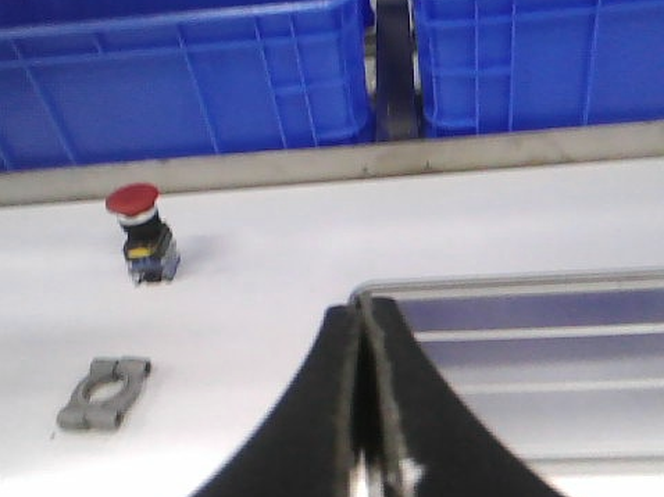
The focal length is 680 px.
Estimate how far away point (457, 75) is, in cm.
57.0
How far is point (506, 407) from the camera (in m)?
0.393
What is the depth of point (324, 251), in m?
0.541
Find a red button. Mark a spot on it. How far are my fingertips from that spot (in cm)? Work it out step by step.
Where the fingertips would meet: pixel (367, 353), depth ≈ 11.7 cm
Red button: pixel (134, 199), depth ≈ 50.5 cm
Ahead = object depth - fingertip depth = 50.5 - 11.7 = 38.8 cm
Right of the fingertips ≈ -16.2 cm
Down from the fingertips ≈ -0.7 cm
Total distance = √(ahead² + right² + down²) = √(38.8² + (-16.2)² + (-0.7)²) = 42.1 cm
